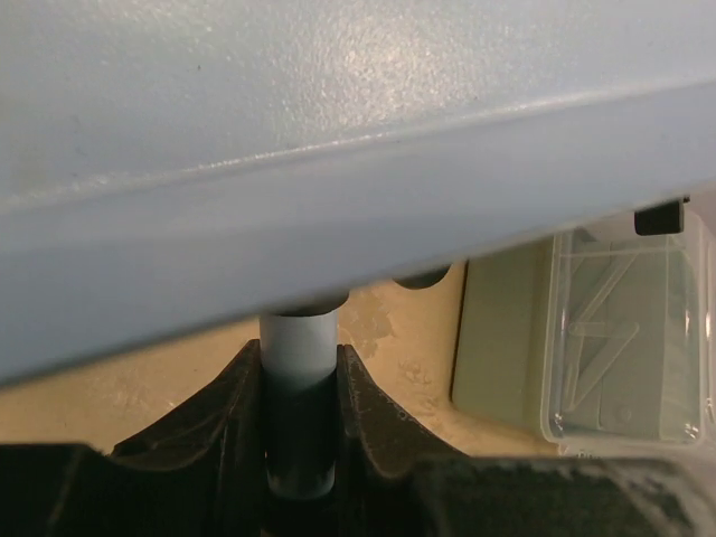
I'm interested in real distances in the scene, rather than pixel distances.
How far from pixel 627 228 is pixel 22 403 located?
46.6 cm

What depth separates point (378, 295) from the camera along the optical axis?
0.444 metres

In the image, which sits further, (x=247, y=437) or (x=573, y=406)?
(x=573, y=406)

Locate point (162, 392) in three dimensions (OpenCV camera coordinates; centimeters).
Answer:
(-12.5, 7.9, 29.9)

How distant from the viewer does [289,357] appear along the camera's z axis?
10.8 centimetres

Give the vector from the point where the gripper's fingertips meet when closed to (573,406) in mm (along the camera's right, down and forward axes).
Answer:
(195, 90, 263)

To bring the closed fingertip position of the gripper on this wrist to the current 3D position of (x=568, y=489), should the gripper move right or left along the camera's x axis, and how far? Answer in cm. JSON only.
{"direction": "right", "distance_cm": 3.0}

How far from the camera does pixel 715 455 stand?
1.433 feet

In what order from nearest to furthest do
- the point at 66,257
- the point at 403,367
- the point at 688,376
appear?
the point at 66,257 < the point at 688,376 < the point at 403,367

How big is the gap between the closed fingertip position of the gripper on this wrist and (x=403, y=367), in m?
0.325

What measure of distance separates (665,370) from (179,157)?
0.415 metres

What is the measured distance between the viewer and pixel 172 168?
74mm

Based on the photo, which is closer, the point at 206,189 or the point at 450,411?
the point at 206,189

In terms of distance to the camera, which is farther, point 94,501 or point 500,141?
point 500,141

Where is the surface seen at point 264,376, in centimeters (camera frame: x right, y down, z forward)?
(-2.1, 2.4, 10.7)

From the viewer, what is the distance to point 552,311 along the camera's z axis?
438 millimetres

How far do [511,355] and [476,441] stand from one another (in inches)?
5.22

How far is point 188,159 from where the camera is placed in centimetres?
7.5

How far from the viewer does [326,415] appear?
0.087 meters

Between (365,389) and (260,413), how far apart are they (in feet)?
0.076

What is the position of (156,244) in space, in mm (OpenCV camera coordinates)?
(-31, -4, 71)

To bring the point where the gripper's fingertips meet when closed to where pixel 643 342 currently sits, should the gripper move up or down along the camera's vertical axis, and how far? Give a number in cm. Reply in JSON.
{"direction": "down", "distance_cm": 3.4}

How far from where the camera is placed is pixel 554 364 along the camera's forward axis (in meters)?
0.426

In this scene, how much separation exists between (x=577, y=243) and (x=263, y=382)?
41.7 cm

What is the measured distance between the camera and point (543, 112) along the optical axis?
9.5cm

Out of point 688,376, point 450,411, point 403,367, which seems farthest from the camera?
point 450,411

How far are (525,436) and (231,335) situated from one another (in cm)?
42.1
